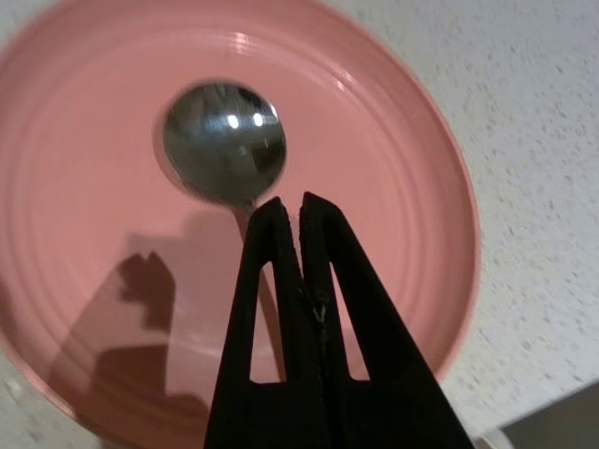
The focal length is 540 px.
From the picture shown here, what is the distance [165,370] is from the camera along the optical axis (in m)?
0.186

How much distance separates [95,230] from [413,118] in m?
0.150

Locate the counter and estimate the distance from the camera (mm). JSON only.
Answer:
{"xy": [559, 188], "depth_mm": 304}

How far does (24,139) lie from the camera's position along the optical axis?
18.7 cm

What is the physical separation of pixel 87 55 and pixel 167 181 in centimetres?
5.8

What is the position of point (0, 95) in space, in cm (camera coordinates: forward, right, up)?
(18.1, -10.4, 4.5)

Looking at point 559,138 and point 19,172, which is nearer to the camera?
point 19,172

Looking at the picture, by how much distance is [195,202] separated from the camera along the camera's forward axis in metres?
0.213

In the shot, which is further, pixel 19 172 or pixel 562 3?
pixel 562 3

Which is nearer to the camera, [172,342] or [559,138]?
[172,342]

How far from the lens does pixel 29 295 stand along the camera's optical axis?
0.171 m

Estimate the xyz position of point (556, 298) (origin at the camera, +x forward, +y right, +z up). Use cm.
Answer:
(27.4, 12.5, -3.7)

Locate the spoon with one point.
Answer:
[225,142]

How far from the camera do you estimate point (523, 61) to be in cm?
33.4

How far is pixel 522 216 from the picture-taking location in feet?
0.937

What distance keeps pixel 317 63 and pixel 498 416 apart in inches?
6.95

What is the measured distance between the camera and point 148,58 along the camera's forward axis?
221 millimetres

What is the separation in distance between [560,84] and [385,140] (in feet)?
0.488

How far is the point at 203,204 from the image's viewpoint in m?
0.214

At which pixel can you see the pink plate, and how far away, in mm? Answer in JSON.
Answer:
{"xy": [74, 213], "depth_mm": 191}
